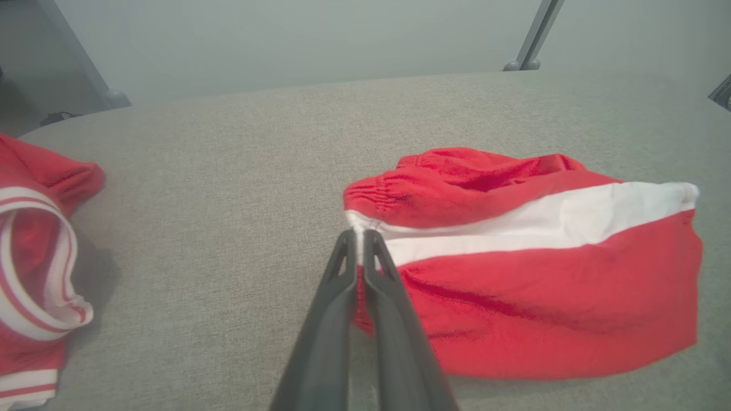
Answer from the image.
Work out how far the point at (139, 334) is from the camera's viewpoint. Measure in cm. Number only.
16.9
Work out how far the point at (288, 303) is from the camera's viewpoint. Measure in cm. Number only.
18.4
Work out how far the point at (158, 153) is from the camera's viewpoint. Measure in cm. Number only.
26.6
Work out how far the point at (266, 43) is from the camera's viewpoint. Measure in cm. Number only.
55.3
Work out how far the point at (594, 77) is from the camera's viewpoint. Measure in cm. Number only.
41.9
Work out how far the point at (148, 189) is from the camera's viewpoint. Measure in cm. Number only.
23.6
